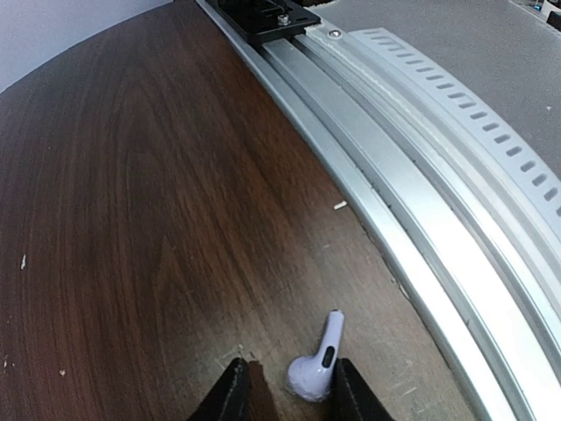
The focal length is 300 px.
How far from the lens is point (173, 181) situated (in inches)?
5.71

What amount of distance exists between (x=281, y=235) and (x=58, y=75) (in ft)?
1.138

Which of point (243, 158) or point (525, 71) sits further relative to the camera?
point (525, 71)

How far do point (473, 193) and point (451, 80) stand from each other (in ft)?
0.339

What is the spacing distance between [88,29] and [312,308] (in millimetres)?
508

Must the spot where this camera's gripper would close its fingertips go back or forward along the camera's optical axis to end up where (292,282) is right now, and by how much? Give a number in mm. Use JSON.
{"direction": "forward", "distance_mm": 21}

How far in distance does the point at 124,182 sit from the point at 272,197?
3.38 inches

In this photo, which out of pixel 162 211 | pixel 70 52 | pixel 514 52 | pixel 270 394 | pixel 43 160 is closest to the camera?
pixel 270 394

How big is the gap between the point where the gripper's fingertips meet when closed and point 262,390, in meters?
0.013

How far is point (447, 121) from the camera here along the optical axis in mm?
152

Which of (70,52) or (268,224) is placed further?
(70,52)

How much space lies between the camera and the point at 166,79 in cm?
19.9

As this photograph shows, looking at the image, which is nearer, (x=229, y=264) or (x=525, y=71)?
(x=229, y=264)

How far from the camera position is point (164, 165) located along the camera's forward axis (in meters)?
0.151

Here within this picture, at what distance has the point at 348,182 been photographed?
135mm

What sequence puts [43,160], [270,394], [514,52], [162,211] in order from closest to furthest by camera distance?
[270,394], [162,211], [43,160], [514,52]

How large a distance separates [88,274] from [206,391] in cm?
8.2

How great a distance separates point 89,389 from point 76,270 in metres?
0.060

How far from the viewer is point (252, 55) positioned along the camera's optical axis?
0.203 meters

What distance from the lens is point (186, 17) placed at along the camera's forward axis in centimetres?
27.2

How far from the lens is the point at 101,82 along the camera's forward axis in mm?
215

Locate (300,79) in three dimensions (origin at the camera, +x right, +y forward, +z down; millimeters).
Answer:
(8, 180, -92)

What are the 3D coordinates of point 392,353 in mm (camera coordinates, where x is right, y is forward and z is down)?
(38, 97, 49)

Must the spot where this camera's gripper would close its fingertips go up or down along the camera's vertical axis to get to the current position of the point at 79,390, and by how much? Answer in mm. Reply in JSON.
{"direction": "down", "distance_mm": 22}

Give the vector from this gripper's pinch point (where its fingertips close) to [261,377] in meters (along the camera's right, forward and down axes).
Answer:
(-0.011, 0.003, 0.004)

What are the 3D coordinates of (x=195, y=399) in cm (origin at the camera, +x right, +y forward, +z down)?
(-3.4, 9.2, 6.7)

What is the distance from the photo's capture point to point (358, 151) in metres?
0.144
